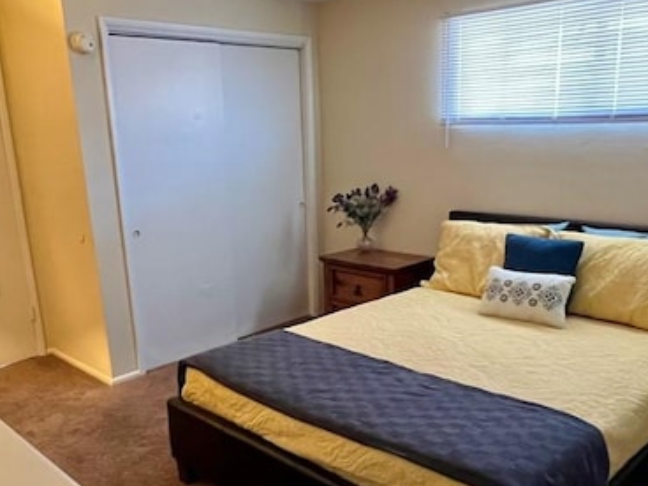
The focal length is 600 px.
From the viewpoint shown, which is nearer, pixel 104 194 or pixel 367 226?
pixel 104 194

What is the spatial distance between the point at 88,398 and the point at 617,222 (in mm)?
3044

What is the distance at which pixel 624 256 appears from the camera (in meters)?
2.81

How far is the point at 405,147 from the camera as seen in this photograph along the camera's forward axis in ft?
13.3

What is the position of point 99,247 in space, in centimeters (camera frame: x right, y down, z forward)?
(-127, 3, 337)

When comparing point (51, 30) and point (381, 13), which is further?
point (381, 13)

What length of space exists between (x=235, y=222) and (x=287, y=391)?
216cm

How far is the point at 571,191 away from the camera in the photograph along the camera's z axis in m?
3.35

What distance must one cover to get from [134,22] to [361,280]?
201 centimetres

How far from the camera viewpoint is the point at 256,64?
4.10 meters

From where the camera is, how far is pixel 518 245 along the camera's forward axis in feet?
10.1

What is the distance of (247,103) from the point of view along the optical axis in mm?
4080

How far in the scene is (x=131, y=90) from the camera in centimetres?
346

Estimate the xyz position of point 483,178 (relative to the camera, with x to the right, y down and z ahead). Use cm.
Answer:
(97, -38, 371)

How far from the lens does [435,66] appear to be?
382cm

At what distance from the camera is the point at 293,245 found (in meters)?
4.54

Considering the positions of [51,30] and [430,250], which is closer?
[51,30]

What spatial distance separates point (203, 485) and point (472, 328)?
54.5 inches

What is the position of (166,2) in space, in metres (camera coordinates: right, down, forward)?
(-0.91, -1.37, 3.53)

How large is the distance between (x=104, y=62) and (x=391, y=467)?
104 inches

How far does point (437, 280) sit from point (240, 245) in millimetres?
1453
